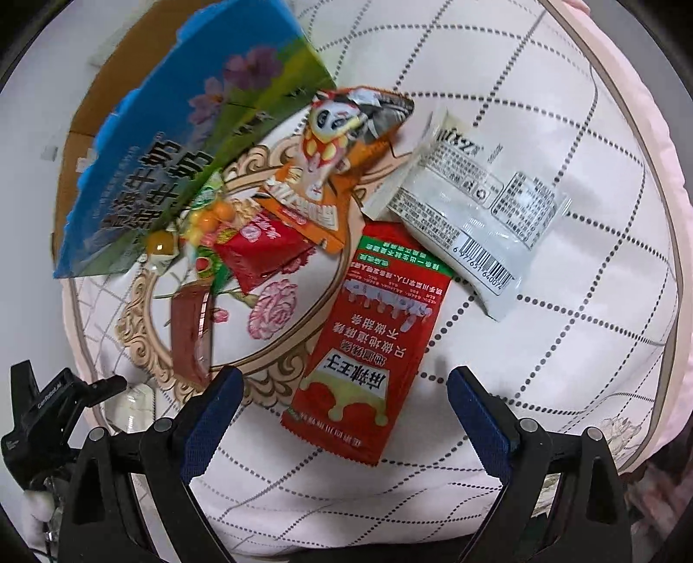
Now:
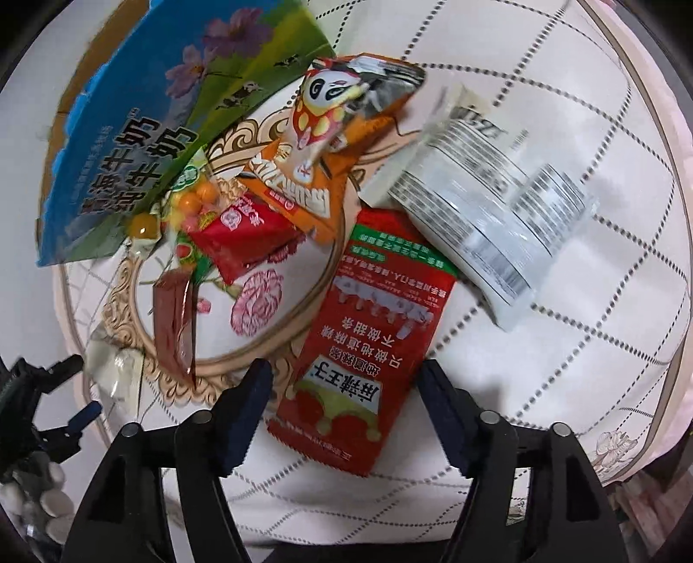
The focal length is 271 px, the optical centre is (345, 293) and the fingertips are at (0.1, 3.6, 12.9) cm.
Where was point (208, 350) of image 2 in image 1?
[225, 356]
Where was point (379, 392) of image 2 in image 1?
[386, 379]
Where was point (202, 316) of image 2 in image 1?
[219, 325]
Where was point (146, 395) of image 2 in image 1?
[161, 403]
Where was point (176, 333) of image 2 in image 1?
[195, 341]
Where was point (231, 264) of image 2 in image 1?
[249, 275]
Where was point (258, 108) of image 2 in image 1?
[268, 135]
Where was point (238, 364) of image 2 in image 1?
[255, 366]
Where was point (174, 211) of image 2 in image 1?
[193, 228]
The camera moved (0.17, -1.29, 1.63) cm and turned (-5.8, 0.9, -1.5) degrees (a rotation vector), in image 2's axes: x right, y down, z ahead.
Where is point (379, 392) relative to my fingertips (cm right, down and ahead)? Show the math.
Same point in image 1: (386, 379)
Lens distortion: small
Corrected for the turn = (386, 379) rotated by (5.8, -0.9, 1.5) degrees = (379, 350)
Parallax in y = 350 - 392 = -42 px
Pixels from centre = 350 - 293 = 57 px
Depth = (focal length * move down - pixels from centre * move ahead) / parallax = (271 * (-1.29) - 57 * 1.63) / (-42) = (-349.59 - 92.91) / (-42) = -442.5 / (-42) = 10.5 cm
Right of the camera: about 1.4 cm
Down from the camera: about 4.1 cm
Offset = (right, down, depth) - fingertips = (1.4, 4.1, 10.5) - (0.1, 3.6, 12.9) = (1.3, 0.5, -2.4) cm
Would closing now pinch that exact spot? yes
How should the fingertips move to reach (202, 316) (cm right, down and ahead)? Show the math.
Same point in image 1: (219, 325)
Lens distortion: significant, but it mostly cancels in the depth
Corrected for the turn = (219, 325) rotated by (5.8, -0.9, 1.5) degrees = (214, 294)
Parallax in y = 294 - 316 = -22 px
Pixels from centre = 294 - 293 = 1 px
Depth = (focal length * move down - pixels from centre * move ahead) / parallax = (271 * (-1.29) - 1 * 1.63) / (-22) = (-349.59 - 1.63) / (-22) = -351.22 / (-22) = 16.0 cm
Right of the camera: about -9.4 cm
Down from the camera: about 1.5 cm
Offset = (right, down, depth) - fingertips = (-9.4, 1.5, 16.0) - (0.1, 3.6, 12.9) = (-9.5, -2.1, 3.1) cm
Would closing now pinch that exact spot? no
